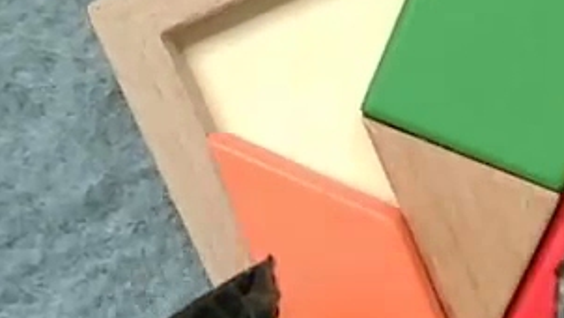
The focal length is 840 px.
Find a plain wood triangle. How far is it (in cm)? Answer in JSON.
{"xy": [477, 217], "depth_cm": 13.8}
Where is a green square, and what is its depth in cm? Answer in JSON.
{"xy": [508, 42], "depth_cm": 13.2}
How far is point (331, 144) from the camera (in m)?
0.146
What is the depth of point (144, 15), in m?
0.140
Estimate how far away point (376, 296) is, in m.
0.142
